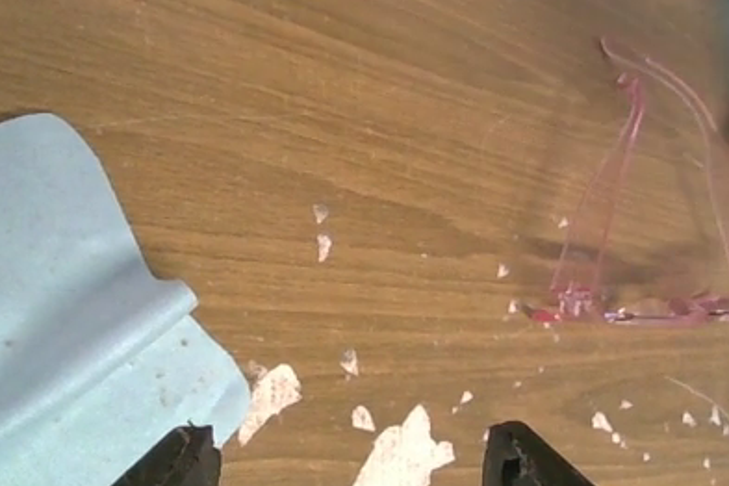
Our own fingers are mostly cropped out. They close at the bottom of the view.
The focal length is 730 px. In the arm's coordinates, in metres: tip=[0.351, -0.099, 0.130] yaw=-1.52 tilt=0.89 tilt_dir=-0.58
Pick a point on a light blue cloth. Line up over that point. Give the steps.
Light blue cloth: at (8, 355)
Spot straight below the gripper: (87, 430)
Gap right in the picture ≈ -0.022 m
Gap up in the picture ≈ 0.018 m
Picture right, in the arm's axes = (cos(yaw), sin(yaw)) = (cos(-1.52), sin(-1.52)) = (0.051, -0.999)
Picture up, in the arm's axes = (-sin(yaw), cos(yaw)) = (0.999, 0.051)
Move = gap right × picture right + gap up × picture up = -0.022 × (0.051, -0.999) + 0.018 × (0.999, 0.051) = (0.017, 0.023) m
Goal = tip + move = (0.351, -0.099) + (0.017, 0.023) = (0.368, -0.076) m
Length of the move = √(0.017² + 0.023²) = 0.029 m
Lined up before the move (within 0.02 m)? 0.029 ≥ 0.02, so no
